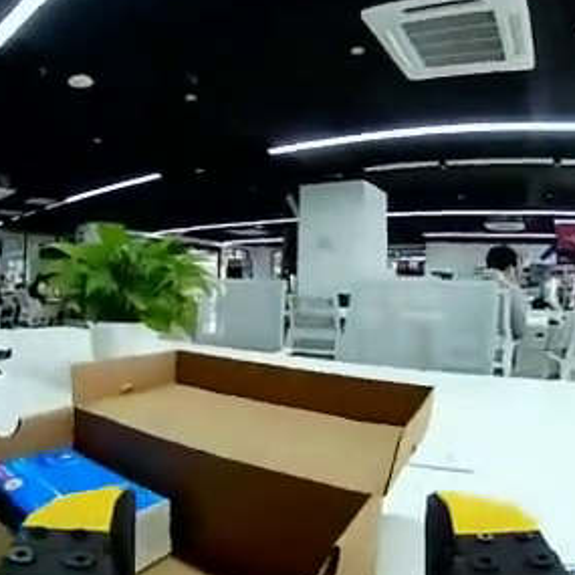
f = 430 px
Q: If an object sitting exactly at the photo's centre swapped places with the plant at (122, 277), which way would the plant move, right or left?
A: right
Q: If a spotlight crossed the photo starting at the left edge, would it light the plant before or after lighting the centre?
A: before
